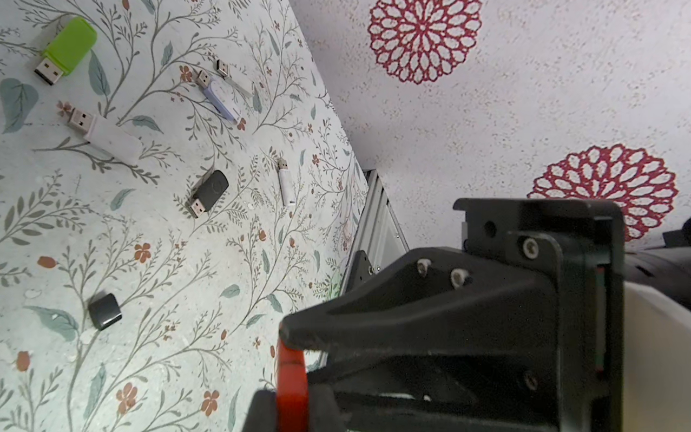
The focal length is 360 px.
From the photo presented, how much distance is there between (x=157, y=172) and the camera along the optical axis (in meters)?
0.28

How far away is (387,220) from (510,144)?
258mm

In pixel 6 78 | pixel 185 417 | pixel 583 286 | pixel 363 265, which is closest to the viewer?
pixel 583 286

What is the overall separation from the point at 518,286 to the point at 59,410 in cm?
23.6

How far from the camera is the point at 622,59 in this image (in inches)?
23.25

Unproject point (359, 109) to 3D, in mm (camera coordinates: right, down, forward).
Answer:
(22, -197, 710)

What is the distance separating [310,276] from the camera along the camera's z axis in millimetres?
453

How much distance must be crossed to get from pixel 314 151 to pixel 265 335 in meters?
0.27

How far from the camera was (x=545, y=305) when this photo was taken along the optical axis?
12.3cm

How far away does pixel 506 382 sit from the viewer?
0.449ft

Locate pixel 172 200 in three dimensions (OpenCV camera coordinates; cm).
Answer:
(-14.3, -1.2, 28.3)

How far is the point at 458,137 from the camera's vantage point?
71.0 centimetres

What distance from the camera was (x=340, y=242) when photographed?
549 mm

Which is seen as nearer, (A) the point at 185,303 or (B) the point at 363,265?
(A) the point at 185,303

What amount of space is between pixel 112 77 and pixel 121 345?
0.596ft

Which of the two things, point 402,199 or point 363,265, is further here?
point 402,199

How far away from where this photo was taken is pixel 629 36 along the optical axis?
0.57 meters

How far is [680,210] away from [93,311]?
0.90 metres

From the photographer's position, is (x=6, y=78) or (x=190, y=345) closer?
(x=6, y=78)

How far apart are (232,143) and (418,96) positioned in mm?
419

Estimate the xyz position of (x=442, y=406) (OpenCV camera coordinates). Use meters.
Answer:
(0.032, 0.060, 0.131)

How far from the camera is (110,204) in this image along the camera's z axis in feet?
0.77

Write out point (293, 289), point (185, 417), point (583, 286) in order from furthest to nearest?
point (293, 289) → point (185, 417) → point (583, 286)
